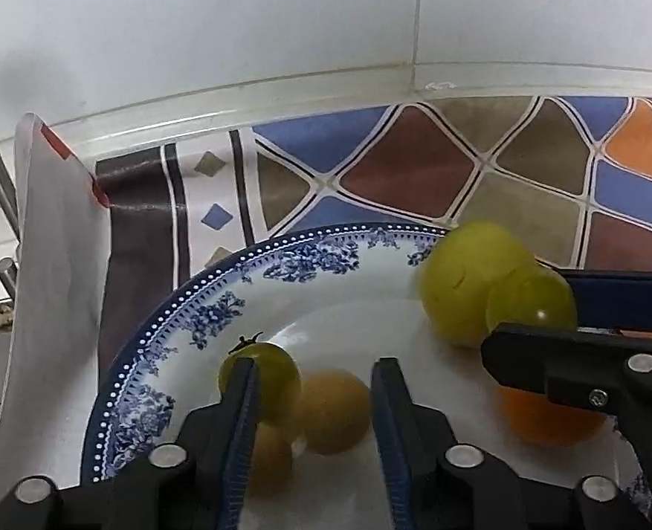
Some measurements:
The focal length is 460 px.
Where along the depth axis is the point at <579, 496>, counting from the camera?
around 0.064 m
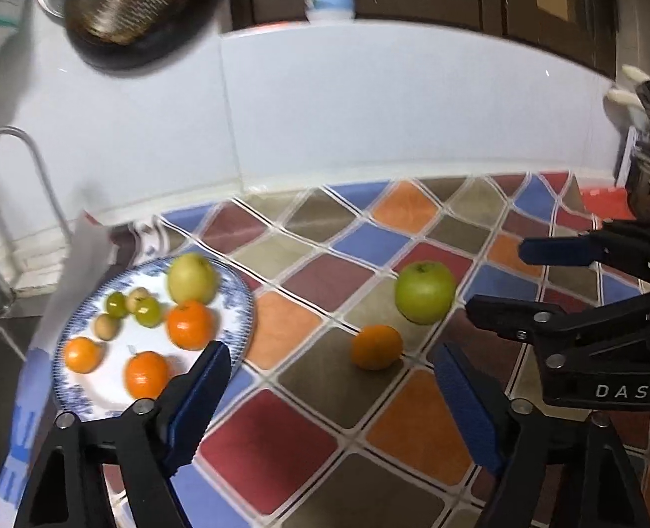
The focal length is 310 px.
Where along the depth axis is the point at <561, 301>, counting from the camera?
around 0.235 m
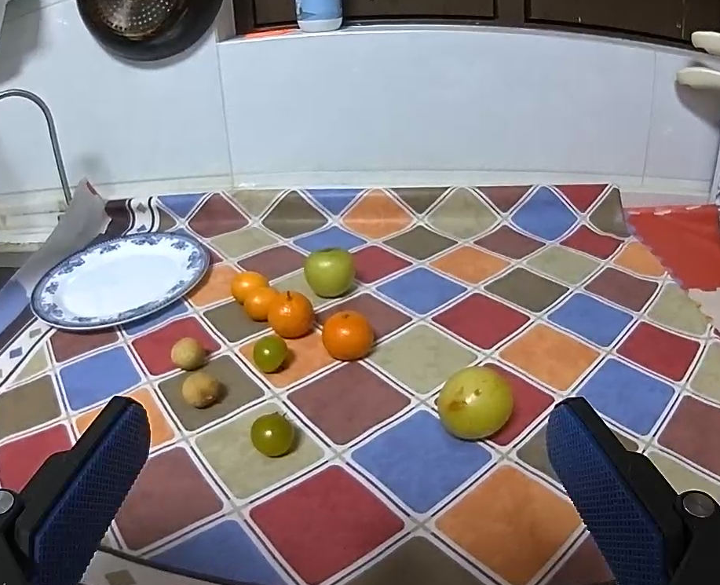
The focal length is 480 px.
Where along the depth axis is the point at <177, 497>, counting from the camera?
around 0.275 m
